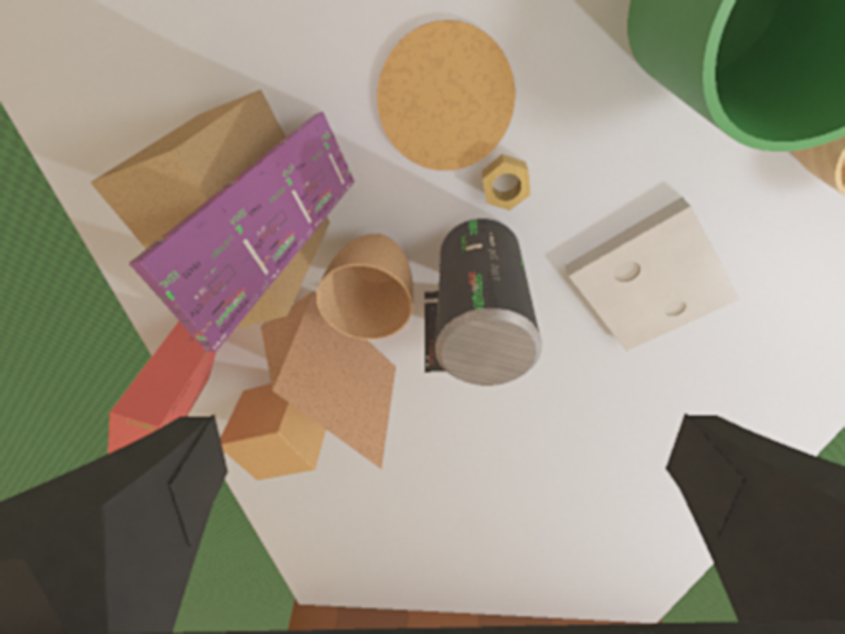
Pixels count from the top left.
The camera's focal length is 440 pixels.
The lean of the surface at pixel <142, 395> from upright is 0 degrees.
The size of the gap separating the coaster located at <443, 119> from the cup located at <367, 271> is 60 mm.
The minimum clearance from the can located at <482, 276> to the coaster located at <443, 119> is 41 mm.
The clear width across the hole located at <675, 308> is 17 mm.
